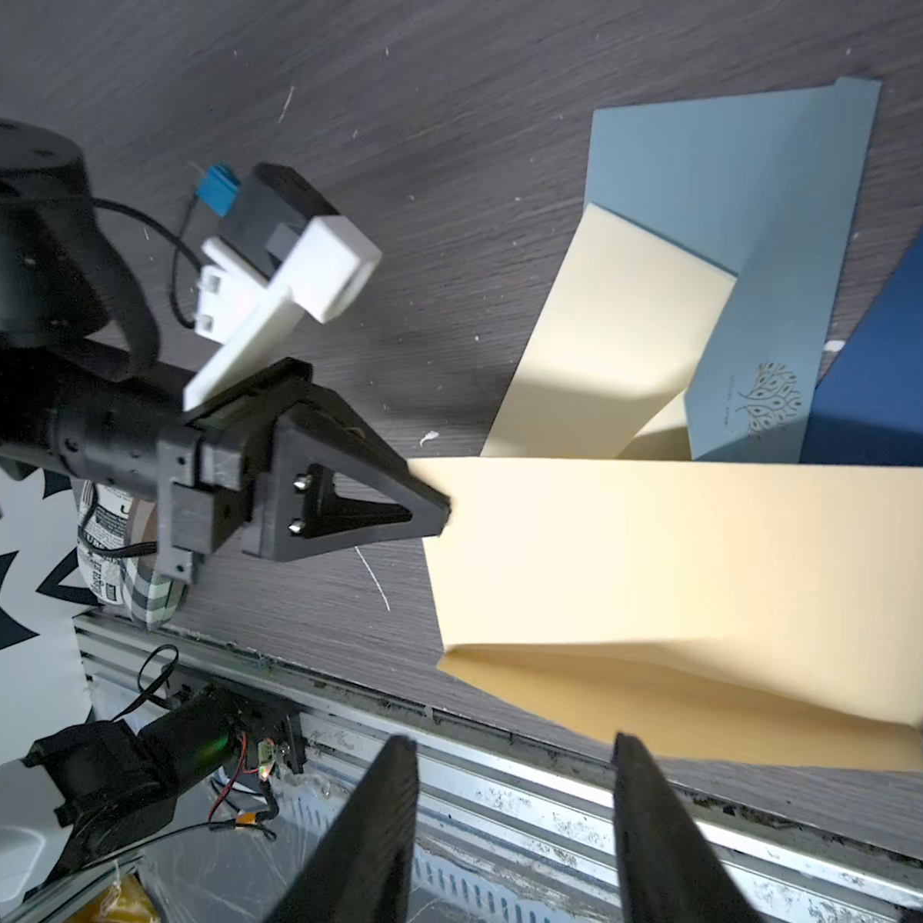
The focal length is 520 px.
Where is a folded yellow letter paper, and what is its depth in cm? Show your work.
Pixel: (691, 574)
Endpoints: (690, 759), (697, 462)
Apparent size = √((697 - 690)² + (759 - 462)²) = 297 px
True size ≈ 11.2 cm
Depth = focal length · true size / apparent size = 520 · 11.2 / 297 = 19.6 cm
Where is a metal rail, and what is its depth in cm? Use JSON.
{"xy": [531, 792], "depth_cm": 32.4}
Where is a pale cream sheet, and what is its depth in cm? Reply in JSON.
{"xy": [620, 344], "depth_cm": 24.3}
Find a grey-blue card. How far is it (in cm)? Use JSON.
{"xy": [732, 174], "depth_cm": 20.8}
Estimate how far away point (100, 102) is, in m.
0.413
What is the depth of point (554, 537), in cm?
22.9
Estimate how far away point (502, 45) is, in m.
0.247
